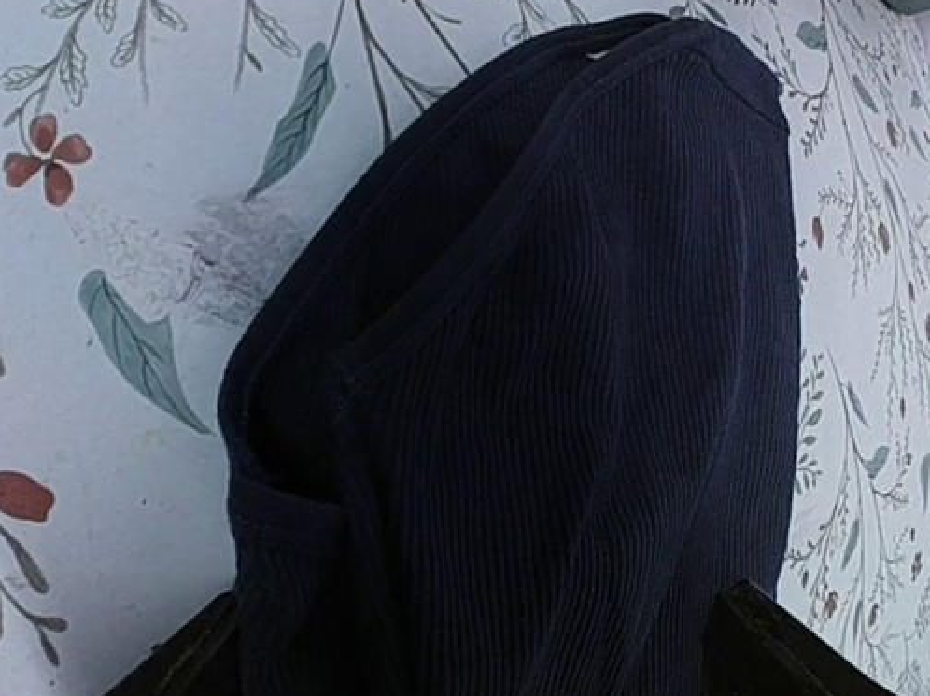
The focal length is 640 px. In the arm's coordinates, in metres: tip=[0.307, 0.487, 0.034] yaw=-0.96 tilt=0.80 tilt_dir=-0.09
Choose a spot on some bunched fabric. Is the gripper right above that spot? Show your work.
Bunched fabric: pixel (568, 381)
Where the gripper would land: (471, 617)
Offset right in the picture ≈ 0.023 m
Offset up in the picture ≈ 0.039 m
Picture right, in the arm's axes = (cos(yaw), sin(yaw)) = (cos(-0.96), sin(-0.96)) = (0.574, -0.819)
Picture up, in the arm's axes = (-sin(yaw), cos(yaw)) = (0.819, 0.574)
Move = offset right · picture right + offset up · picture up = 0.023 · (0.574, -0.819) + 0.039 · (0.819, 0.574) = (0.045, 0.004) m
Target = tip + move = (0.307, 0.487) + (0.045, 0.004) = (0.352, 0.491) m
Distance to move = √(0.045² + 0.004²) = 0.045 m
Lined up (within 0.02 m)? 0.045 ≥ 0.02, so no
